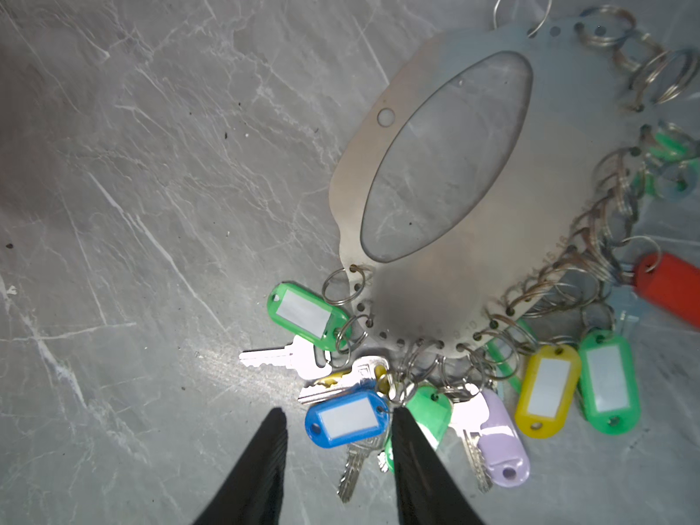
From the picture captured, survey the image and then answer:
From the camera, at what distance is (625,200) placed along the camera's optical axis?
144 millimetres

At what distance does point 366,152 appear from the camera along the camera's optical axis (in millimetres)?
154

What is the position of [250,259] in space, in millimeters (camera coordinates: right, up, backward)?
(-57, 2, -164)

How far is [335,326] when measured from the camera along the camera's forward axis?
0.526 feet

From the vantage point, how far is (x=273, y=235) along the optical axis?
16.2cm

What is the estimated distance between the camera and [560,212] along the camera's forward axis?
147mm

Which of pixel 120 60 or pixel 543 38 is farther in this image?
pixel 120 60

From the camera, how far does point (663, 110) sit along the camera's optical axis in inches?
5.52

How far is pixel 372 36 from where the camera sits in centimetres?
15.1

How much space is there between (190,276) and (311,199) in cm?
8.3

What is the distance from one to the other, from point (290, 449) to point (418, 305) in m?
0.106

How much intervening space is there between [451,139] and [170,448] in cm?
23.0

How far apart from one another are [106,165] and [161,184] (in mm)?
39

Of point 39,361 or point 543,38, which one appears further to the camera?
point 39,361

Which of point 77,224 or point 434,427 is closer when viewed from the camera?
point 434,427

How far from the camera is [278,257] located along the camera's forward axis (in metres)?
0.163

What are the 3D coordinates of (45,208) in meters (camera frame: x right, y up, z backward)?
(-0.191, 0.032, -0.176)

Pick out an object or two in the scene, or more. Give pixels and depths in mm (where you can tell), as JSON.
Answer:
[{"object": "keyring", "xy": [428, 291]}, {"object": "keys", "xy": [278, 356], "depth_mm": 166}, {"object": "blue tag", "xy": [344, 420], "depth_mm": 157}]
